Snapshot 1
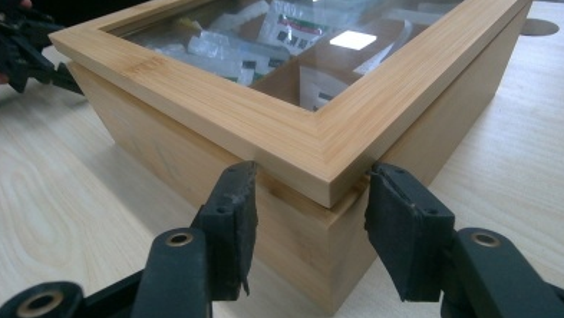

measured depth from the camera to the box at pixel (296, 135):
9.0 centimetres
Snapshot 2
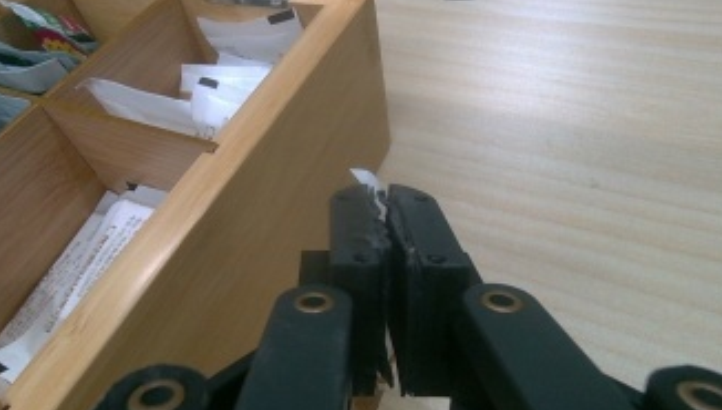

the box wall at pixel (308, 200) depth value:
15.7 centimetres
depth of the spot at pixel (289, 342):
6.1 centimetres
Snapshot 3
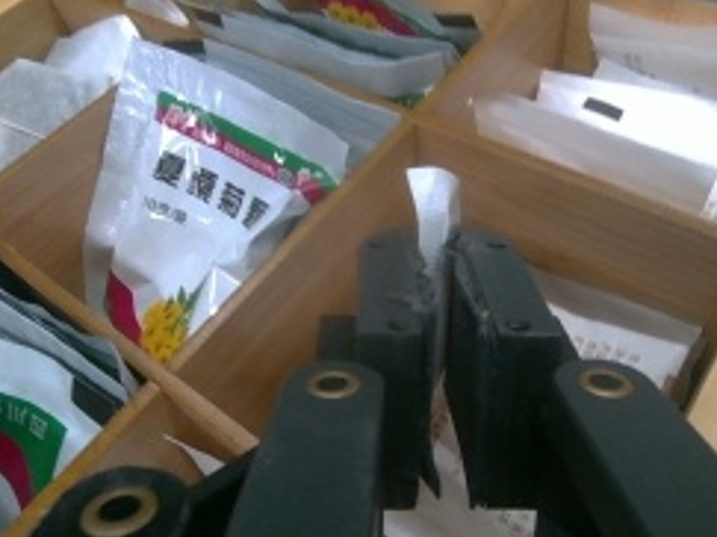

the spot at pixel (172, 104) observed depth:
14.8 centimetres
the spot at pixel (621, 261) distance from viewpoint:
12.2 centimetres
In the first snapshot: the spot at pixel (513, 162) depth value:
20.2 centimetres
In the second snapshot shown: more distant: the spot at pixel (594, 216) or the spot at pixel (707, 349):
the spot at pixel (594, 216)
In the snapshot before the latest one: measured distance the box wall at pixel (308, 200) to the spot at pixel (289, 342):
9.8 centimetres
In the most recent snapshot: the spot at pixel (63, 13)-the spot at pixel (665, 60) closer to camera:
the spot at pixel (665, 60)
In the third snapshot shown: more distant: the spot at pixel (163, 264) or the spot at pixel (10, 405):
the spot at pixel (163, 264)
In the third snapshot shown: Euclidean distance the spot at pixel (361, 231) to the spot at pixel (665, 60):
9.2 centimetres
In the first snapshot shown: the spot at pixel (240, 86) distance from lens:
12.0 centimetres
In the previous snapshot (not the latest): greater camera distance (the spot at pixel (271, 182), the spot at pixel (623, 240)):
the spot at pixel (623, 240)
